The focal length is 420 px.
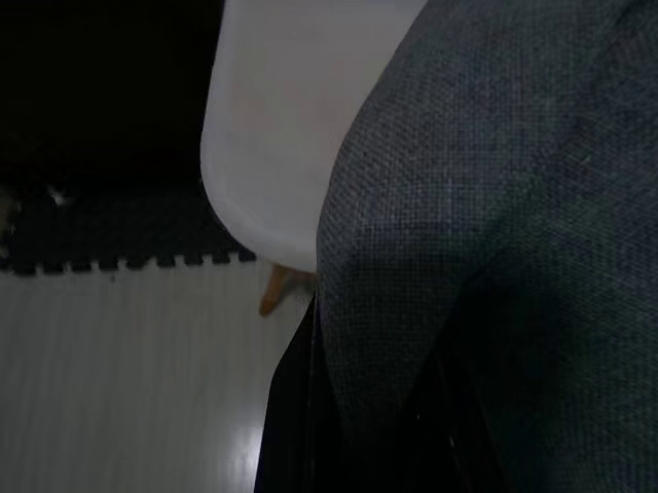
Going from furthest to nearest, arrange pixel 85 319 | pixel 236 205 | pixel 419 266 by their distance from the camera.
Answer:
pixel 85 319, pixel 236 205, pixel 419 266

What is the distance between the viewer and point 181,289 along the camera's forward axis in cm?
82.8

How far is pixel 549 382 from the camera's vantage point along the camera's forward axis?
0.084 metres

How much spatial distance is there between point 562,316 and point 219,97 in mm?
477

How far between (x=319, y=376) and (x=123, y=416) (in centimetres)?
82.7

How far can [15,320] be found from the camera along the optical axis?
80.3 centimetres

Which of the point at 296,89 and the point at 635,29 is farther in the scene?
the point at 296,89

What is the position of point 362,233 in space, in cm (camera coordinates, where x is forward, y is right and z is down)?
(6.5, 0.5, -0.2)

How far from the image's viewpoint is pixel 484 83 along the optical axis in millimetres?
69

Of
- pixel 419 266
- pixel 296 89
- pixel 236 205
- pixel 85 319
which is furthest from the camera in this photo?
pixel 85 319

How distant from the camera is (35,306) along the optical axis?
81.2cm

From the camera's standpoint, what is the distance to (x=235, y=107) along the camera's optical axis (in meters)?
0.481

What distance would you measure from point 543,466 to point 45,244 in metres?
0.981

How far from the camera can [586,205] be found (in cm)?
7.6

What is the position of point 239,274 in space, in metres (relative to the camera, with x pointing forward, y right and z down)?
(0.840, -0.184, 0.063)

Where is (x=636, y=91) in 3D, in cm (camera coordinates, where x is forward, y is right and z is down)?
(7.7, 5.7, -2.8)

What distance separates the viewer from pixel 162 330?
0.800 m

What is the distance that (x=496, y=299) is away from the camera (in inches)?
3.27

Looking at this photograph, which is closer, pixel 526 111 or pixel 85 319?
pixel 526 111

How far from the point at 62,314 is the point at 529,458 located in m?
0.922

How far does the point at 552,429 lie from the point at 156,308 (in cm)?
83.0

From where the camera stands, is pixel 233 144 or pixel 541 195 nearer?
pixel 541 195

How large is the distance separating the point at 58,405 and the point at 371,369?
0.902 m
